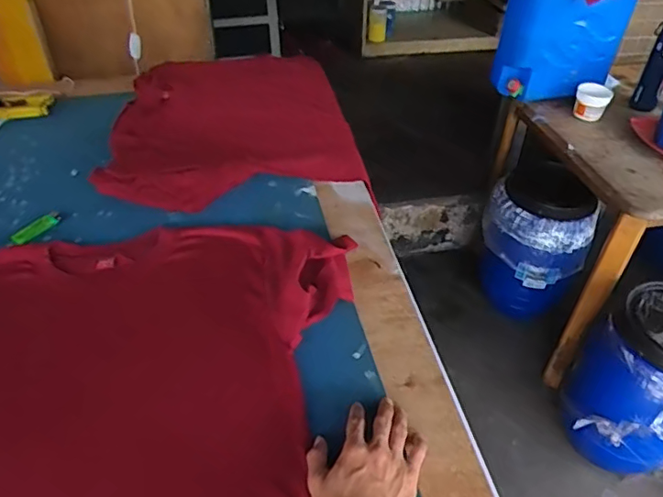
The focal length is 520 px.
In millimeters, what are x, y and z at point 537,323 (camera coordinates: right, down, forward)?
(755, 274, 1896)

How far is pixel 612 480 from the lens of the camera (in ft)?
4.690

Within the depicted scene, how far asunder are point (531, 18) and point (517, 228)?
579 millimetres

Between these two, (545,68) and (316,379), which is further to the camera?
(545,68)

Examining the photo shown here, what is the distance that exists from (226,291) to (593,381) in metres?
0.969

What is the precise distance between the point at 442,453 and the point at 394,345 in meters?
0.154

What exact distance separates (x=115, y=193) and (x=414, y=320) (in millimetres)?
537

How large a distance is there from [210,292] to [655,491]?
1353 mm

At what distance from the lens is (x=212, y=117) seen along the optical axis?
1.085 metres

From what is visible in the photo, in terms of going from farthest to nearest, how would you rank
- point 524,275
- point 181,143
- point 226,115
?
point 524,275 → point 226,115 → point 181,143

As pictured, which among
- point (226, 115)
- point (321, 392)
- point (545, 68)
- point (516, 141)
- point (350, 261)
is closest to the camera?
point (321, 392)

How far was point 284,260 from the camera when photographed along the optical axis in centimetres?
78.7

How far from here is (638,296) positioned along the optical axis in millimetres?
1228

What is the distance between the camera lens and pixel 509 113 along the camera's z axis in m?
1.735

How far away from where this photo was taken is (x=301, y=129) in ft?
3.555

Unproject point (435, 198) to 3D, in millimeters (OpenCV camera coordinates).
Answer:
(382, -184, 1920)

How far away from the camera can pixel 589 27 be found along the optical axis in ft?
4.468

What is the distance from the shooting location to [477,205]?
196.5 centimetres

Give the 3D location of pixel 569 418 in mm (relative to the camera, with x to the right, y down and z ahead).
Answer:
(596, 425, 1292)

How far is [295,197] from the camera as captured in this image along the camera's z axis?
930 mm

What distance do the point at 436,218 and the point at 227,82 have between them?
103.9 cm

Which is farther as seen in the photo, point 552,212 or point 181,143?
point 552,212

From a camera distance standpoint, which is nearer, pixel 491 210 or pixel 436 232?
pixel 491 210
